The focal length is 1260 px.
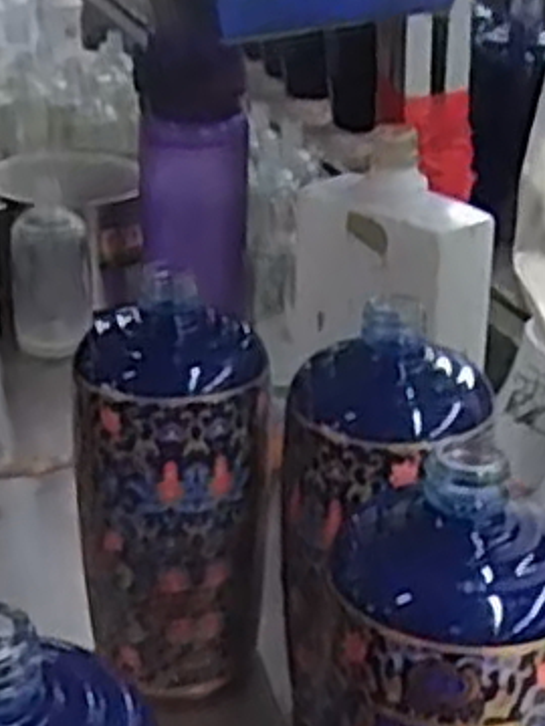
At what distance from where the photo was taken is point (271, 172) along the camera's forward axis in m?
0.956

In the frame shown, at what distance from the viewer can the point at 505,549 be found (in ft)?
1.249

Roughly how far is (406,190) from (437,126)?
0.067 meters

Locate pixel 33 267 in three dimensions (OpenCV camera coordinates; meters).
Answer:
(-0.164, -0.066, 0.870)

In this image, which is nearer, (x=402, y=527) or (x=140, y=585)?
(x=402, y=527)

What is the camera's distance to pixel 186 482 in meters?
0.518

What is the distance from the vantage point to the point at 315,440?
48.9cm

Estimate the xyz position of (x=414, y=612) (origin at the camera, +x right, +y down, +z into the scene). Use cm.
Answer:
(4.3, 7.5, 38.3)

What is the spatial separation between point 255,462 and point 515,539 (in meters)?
0.172

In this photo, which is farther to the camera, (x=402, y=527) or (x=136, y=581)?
(x=136, y=581)

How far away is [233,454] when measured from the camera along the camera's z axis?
52.0cm

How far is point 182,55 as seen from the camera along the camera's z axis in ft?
2.630

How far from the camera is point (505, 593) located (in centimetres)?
37.4

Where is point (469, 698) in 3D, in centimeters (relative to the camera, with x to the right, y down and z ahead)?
(5.6, 9.6, 36.6)

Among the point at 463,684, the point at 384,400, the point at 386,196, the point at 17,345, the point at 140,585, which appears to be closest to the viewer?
the point at 463,684

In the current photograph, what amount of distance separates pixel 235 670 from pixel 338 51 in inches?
35.92

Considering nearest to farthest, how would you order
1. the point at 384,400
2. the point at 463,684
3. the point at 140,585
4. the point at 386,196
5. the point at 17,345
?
1. the point at 463,684
2. the point at 384,400
3. the point at 140,585
4. the point at 386,196
5. the point at 17,345

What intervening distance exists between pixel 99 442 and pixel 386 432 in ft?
0.406

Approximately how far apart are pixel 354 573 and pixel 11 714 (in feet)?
0.431

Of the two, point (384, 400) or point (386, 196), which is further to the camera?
point (386, 196)

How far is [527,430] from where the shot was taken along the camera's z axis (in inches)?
28.60

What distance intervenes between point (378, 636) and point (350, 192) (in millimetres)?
352

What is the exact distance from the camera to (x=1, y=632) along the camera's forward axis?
30.6 centimetres
